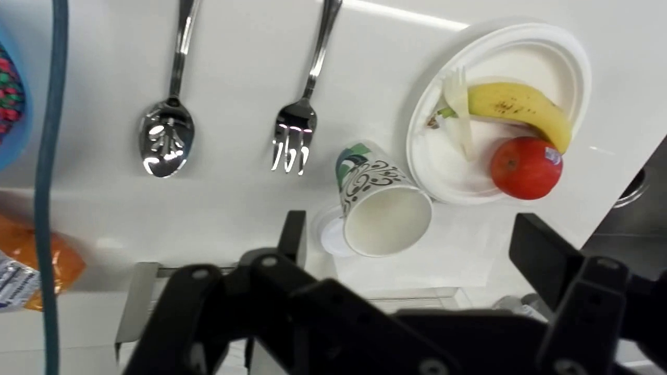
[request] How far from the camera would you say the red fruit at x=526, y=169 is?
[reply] 44.9 cm.
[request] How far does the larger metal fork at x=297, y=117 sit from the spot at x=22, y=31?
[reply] 23.5 cm.
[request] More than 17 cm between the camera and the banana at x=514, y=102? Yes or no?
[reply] Yes.
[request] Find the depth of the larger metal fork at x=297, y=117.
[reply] 39.5 cm.
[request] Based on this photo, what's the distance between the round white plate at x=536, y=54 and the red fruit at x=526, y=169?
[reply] 12.7 cm.
